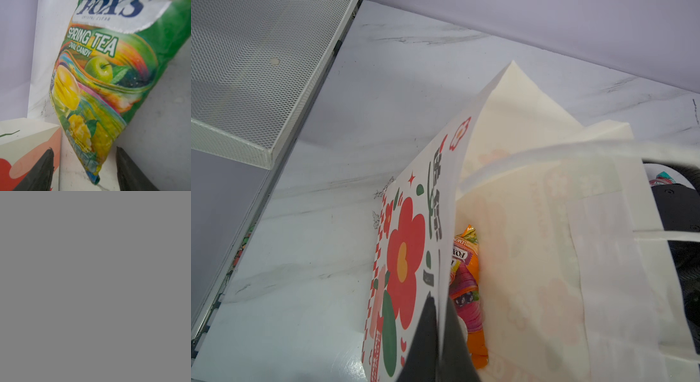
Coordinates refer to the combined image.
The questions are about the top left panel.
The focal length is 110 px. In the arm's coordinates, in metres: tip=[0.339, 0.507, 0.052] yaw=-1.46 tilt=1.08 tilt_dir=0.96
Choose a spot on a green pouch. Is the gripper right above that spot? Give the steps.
Green pouch: at (97, 86)
Spot straight below the gripper: (82, 153)
Error right in the image ≈ 0.025 m
Error up in the image ≈ 0.053 m
Image right, in the arm's axes = (cos(yaw), sin(yaw)) = (cos(-1.46), sin(-1.46)) = (0.111, -0.994)
Image up, in the arm's axes = (-sin(yaw), cos(yaw)) = (0.994, 0.111)
Move = error right * image right + error up * image up = 0.025 * (0.111, -0.994) + 0.053 * (0.994, 0.111) = (0.055, -0.019) m
Target = tip + move = (0.339, 0.507) + (0.055, -0.019) = (0.394, 0.488) m
Length of the move = sqrt(0.055^2 + (-0.019)^2) = 0.058 m
Lined up (within 0.02 m)? 0.058 >= 0.02, so no
